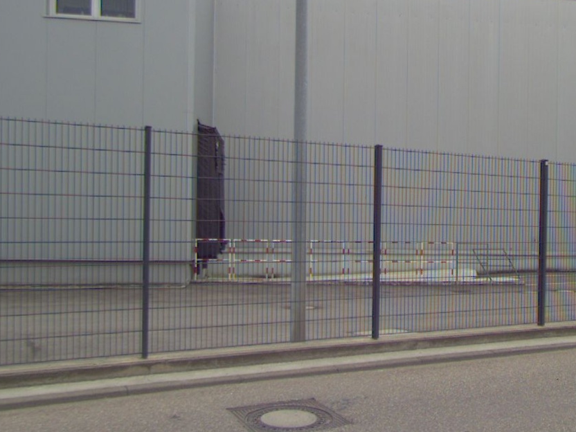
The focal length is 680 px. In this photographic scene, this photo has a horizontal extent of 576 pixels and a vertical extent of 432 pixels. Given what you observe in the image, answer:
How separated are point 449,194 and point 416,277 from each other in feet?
20.6

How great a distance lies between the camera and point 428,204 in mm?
23390

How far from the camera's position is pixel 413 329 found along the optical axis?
7.78 m

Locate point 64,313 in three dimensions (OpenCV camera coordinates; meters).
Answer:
(-3.42, 1.46, 11.20)

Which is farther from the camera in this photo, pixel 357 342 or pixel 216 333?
pixel 216 333

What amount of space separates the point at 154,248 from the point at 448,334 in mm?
10637

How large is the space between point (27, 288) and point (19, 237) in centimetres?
159

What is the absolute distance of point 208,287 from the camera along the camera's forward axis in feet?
51.1

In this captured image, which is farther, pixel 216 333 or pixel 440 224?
pixel 440 224

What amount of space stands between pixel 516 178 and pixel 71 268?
1486 cm

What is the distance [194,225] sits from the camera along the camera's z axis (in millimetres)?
18310

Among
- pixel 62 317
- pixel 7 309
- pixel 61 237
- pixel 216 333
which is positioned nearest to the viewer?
pixel 216 333

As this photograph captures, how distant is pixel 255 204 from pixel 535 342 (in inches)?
630

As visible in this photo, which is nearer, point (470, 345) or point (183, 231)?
point (470, 345)

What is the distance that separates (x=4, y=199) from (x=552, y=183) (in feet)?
56.9

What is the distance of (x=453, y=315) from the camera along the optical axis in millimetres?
9965

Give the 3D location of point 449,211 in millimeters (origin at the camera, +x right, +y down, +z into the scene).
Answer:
(5687, -145, 23405)

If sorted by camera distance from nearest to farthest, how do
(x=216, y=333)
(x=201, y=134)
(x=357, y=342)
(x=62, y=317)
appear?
(x=357, y=342) < (x=216, y=333) < (x=62, y=317) < (x=201, y=134)

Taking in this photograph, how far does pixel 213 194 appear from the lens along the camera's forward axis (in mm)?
19015

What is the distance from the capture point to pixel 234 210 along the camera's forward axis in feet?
76.0

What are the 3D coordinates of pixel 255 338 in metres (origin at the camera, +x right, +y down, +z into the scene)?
(-0.35, 1.38, 8.04)

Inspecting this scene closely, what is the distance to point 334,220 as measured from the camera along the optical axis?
2326 centimetres

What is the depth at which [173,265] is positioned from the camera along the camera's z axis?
17.3 meters
